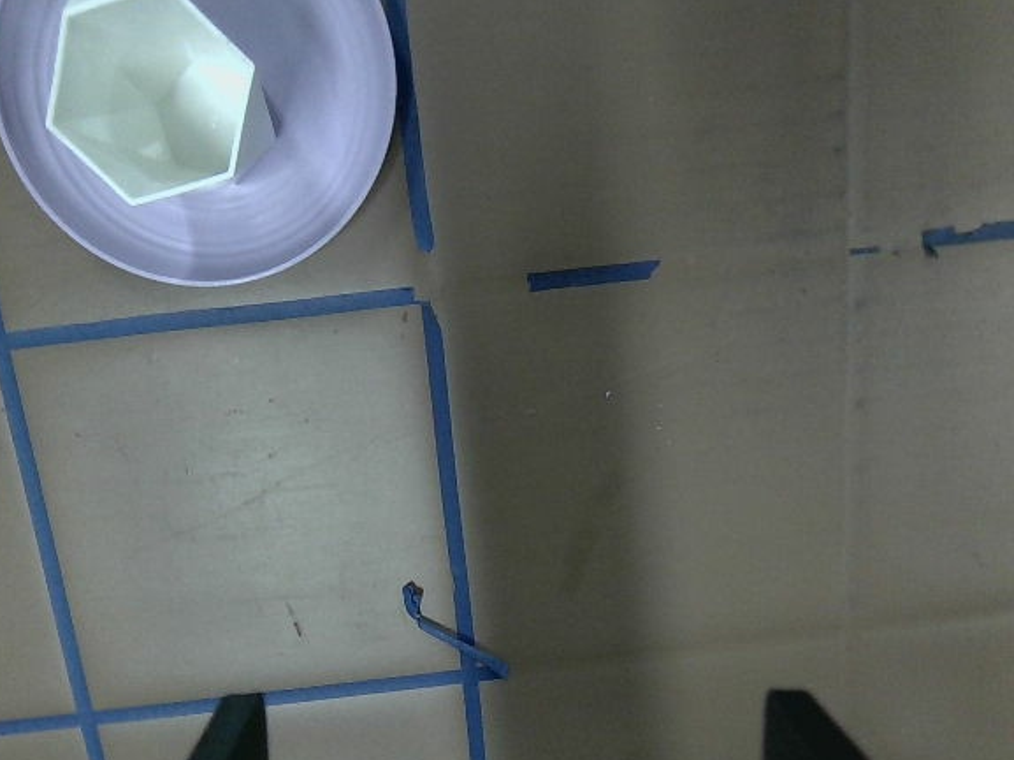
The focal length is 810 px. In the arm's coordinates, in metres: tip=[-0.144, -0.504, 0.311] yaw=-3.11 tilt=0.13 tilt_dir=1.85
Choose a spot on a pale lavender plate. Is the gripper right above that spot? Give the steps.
Pale lavender plate: pixel (317, 39)
Spot straight below the gripper: (460, 383)
Error right in the picture: about -0.071 m
Error up in the picture: about 0.182 m
Picture right, in the arm's axes = (cos(yaw), sin(yaw)) = (cos(-3.11), sin(-3.11)) = (-1.000, -0.032)
Picture up, in the arm's axes = (-sin(yaw), cos(yaw)) = (0.032, -1.000)
Move = error right * picture right + error up * picture up = -0.071 * (-1.000, -0.032) + 0.182 * (0.032, -1.000) = (0.077, -0.180) m
Goal = tip + move = (-0.144, -0.504) + (0.077, -0.180) = (-0.067, -0.684) m
Length of the move = sqrt(0.077^2 + (-0.180)^2) = 0.196 m
Lined up (within 0.02 m)? 0.196 >= 0.02, so no
